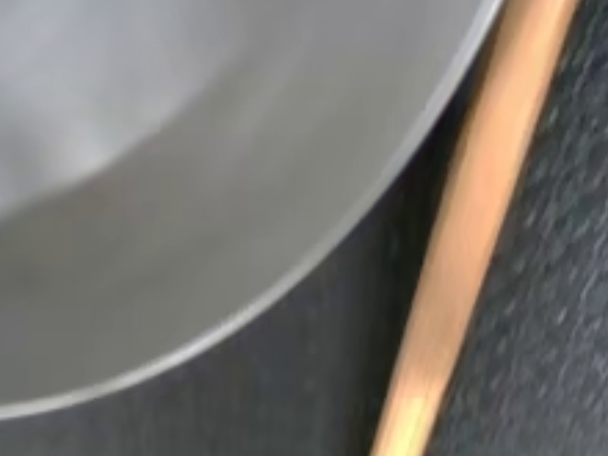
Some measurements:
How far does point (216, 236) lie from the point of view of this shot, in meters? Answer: 0.105 meters.
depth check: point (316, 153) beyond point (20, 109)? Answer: No.
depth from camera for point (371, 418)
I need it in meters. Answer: 0.136 meters.
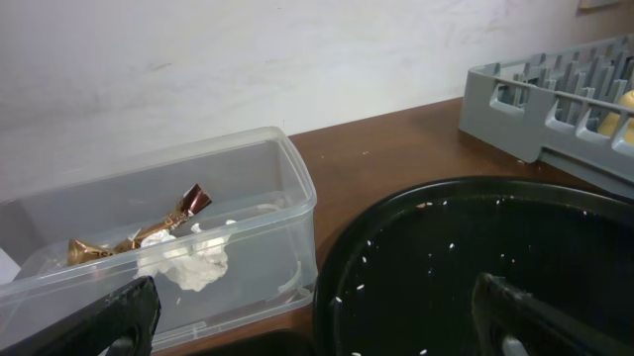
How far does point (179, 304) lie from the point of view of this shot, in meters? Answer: 0.264 meters.
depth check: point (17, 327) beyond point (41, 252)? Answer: No.
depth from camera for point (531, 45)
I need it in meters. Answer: 0.726 meters.
